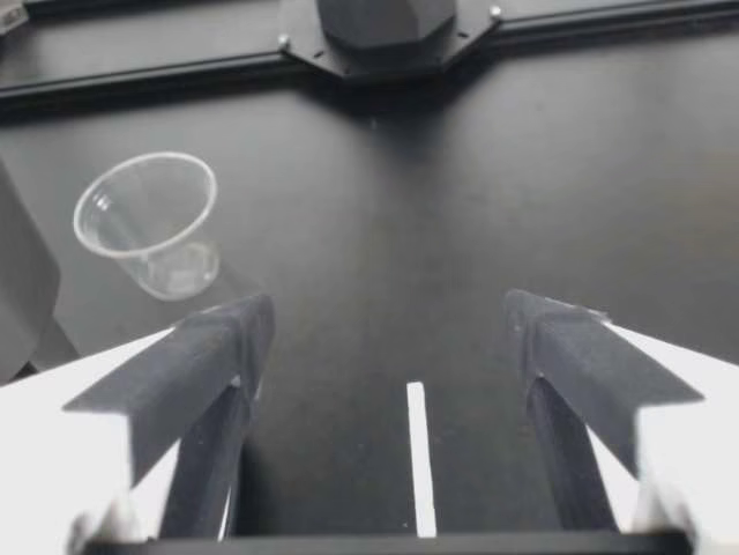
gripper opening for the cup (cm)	8.0
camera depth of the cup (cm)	53.8
